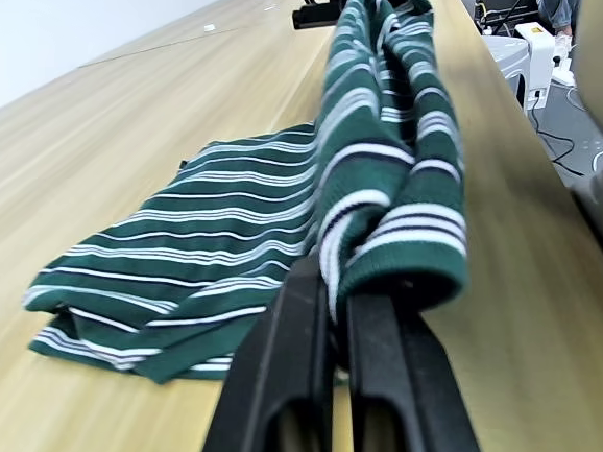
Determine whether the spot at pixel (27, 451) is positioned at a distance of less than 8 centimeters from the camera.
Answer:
no
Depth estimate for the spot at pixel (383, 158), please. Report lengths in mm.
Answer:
85 millimeters
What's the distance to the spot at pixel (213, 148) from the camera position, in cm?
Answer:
28.7 centimeters
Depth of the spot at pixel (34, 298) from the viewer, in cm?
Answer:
18.8 centimeters
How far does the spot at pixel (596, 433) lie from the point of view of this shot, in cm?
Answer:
10.3 centimeters
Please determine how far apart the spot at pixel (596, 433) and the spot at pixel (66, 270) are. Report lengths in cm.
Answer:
27.5 centimeters
